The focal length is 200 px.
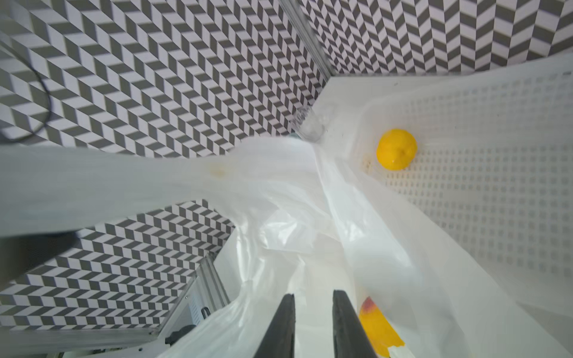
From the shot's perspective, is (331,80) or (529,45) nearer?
(529,45)

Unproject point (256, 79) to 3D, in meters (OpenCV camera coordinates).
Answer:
(-0.117, -0.283, 0.569)

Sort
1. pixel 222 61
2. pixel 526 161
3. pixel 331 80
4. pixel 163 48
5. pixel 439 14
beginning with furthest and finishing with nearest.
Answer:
pixel 331 80 → pixel 222 61 → pixel 163 48 → pixel 439 14 → pixel 526 161

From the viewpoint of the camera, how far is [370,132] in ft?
1.32

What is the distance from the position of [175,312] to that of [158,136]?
1.664ft

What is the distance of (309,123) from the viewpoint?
58.3cm

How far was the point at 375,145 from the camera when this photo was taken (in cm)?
41.3

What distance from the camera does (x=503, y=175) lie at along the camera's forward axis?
12.20 inches

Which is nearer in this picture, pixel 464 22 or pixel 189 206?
pixel 464 22

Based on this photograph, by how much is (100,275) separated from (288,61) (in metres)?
0.74

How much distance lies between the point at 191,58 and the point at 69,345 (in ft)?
2.34

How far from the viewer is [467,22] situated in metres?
0.35

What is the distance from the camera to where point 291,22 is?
0.57 m

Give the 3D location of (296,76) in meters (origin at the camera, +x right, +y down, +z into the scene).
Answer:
(-0.005, -0.327, 0.641)

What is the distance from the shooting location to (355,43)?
534 mm

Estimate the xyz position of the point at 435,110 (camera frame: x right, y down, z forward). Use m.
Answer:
(0.230, -0.118, 0.335)

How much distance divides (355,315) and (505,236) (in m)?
0.34

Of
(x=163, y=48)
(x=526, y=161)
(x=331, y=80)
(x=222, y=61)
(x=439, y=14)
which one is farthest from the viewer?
(x=331, y=80)

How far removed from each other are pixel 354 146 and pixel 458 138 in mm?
176

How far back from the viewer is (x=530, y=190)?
28.6 centimetres

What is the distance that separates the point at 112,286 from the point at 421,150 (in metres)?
0.81

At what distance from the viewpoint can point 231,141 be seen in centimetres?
58.8
